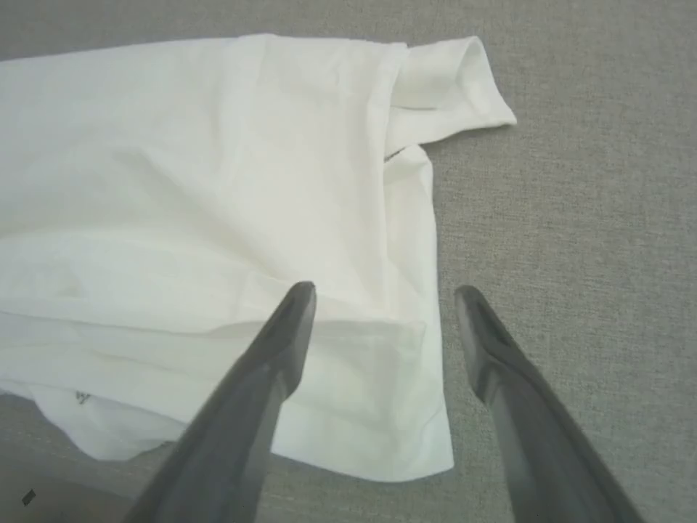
> Not the pixel distance, the real one: how far is the spot at (574, 93) from the spot at (663, 323)?
~12.3 cm
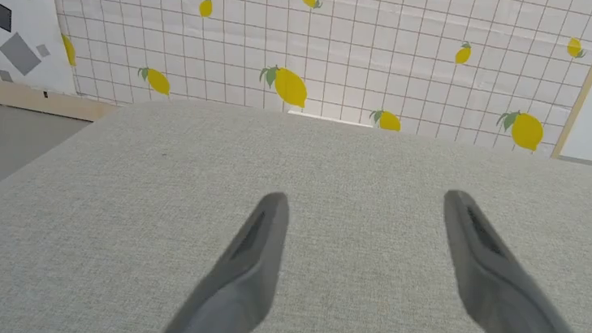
> Not the pixel distance, the real one: how far is the spot at (333, 41) from the spot at (170, 248)?
~74.9 cm
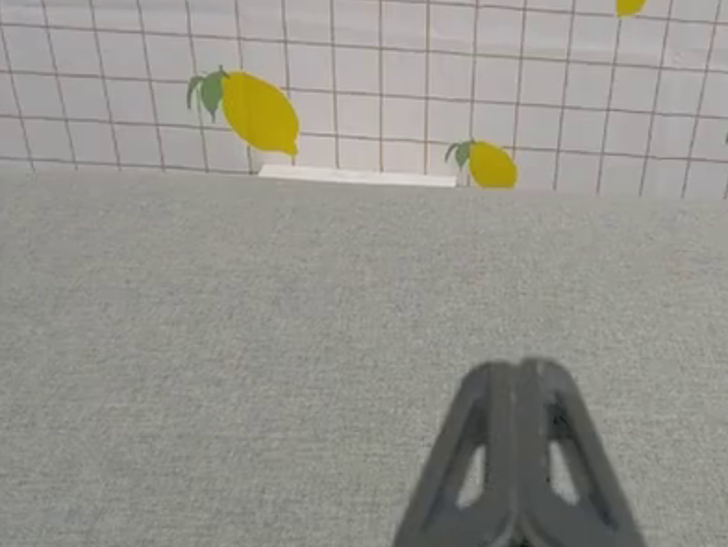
> Not the pixel distance, the real one: how far is the spot at (347, 106) from the spot at (138, 533)?
~77.4 cm
